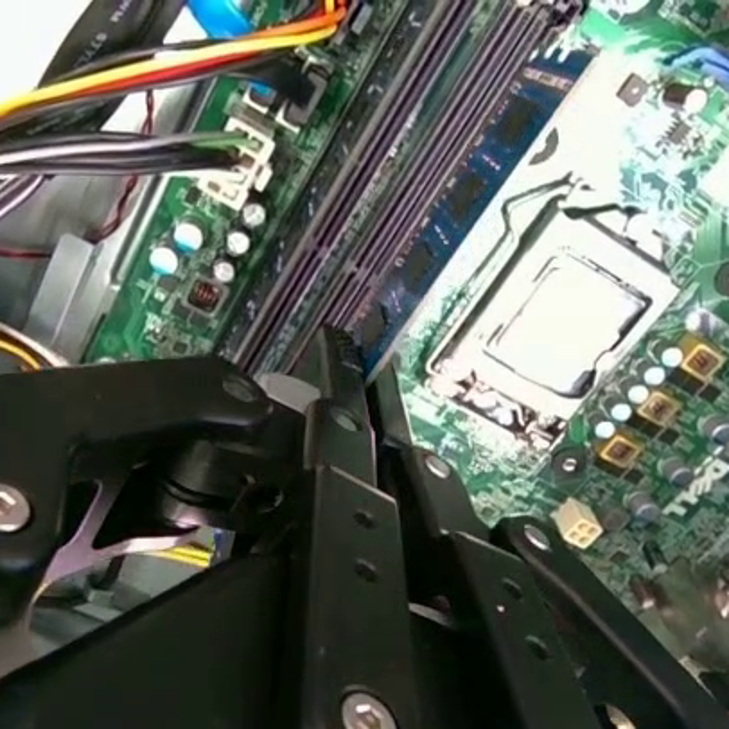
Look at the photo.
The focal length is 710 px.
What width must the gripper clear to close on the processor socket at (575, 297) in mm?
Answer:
64 mm
